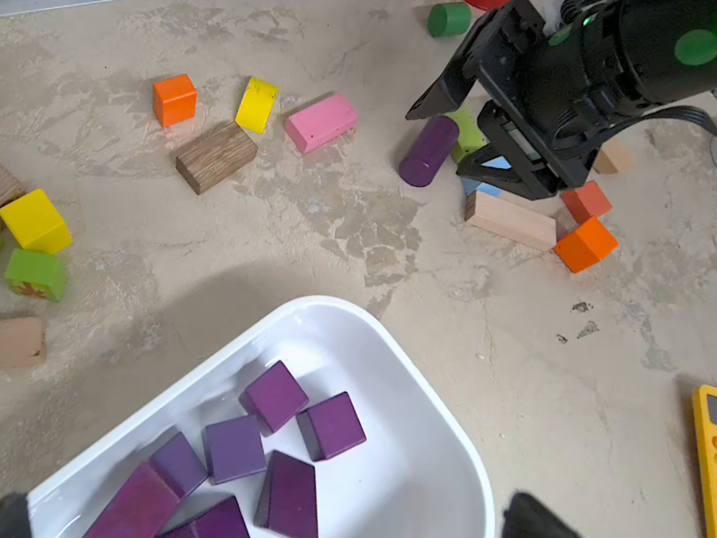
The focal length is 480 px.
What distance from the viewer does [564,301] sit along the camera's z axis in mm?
440

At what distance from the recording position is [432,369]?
1.220 feet

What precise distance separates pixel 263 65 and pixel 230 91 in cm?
4.5

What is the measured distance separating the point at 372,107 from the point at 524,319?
213 mm

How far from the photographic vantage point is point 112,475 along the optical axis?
26.8 centimetres

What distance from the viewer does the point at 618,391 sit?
426 mm

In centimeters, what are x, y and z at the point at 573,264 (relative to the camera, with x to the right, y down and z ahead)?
(17.5, -0.5, 45.0)

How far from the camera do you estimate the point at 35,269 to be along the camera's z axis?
26.2cm

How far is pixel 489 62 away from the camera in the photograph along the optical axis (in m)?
0.284

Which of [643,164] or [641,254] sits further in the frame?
[643,164]

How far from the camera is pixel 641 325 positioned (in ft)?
1.512

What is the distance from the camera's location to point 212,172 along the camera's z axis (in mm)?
346

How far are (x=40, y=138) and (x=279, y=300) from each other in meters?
0.212

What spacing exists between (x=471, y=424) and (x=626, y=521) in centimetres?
12.4

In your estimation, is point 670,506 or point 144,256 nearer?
point 144,256

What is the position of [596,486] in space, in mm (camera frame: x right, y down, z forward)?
(162, 143, 387)

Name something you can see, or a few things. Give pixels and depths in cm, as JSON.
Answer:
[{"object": "white storage bin", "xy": [416, 494], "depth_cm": 33.0}]

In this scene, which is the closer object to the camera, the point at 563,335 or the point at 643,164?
the point at 563,335
